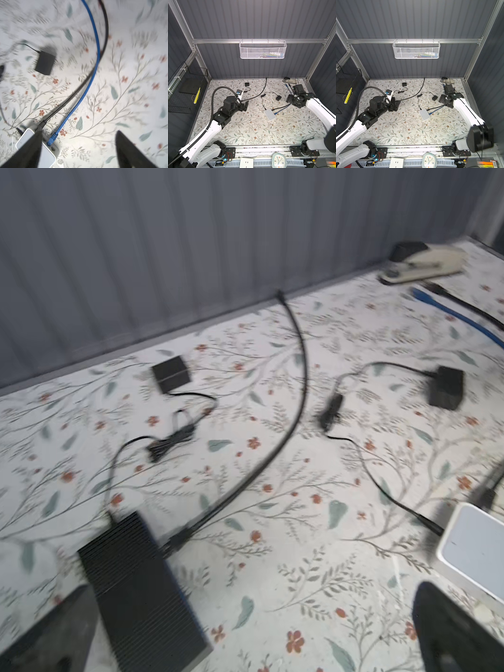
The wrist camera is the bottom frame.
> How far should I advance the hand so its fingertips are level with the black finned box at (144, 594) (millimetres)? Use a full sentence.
For the fingertips to be even with the black finned box at (144, 594), the arm must advance 134 mm.
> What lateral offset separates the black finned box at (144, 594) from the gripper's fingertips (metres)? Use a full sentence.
Seen from the wrist camera, the black finned box at (144, 594) is offset from the fingertips by 0.098 m to the left.
